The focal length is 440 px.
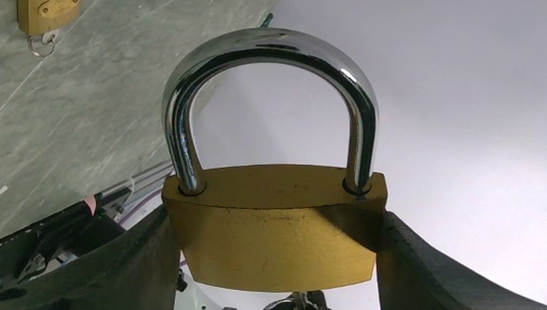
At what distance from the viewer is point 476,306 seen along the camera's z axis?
69mm

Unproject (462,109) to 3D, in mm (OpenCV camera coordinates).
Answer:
(331, -79, 742)

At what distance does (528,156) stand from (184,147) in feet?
2.554

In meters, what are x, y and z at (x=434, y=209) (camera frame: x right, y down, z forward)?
(0.298, 0.101, 0.784)

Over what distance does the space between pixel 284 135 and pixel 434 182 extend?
11.31 inches

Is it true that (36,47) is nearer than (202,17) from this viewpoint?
Yes

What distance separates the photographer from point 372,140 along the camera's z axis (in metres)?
0.114

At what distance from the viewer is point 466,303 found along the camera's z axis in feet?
0.235

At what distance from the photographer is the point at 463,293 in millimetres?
78

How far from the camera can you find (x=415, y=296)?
9.2 cm

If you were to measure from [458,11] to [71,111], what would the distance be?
623 millimetres

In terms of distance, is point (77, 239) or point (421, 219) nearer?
point (77, 239)

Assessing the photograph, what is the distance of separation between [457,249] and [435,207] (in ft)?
0.309

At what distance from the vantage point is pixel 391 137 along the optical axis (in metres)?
0.773

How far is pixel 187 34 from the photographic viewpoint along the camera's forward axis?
1.545ft

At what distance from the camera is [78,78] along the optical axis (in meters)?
0.343

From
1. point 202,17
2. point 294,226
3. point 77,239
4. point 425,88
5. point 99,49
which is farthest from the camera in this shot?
point 425,88

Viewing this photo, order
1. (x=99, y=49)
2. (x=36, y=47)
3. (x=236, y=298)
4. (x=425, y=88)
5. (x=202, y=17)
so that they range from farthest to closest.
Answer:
(x=236, y=298)
(x=425, y=88)
(x=202, y=17)
(x=99, y=49)
(x=36, y=47)

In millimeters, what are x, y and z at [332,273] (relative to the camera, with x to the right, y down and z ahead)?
(18, 36, 132)

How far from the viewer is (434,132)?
758mm

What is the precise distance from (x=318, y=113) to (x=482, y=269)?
42.7 centimetres

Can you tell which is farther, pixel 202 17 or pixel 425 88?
pixel 425 88

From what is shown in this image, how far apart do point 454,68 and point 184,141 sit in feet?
2.345
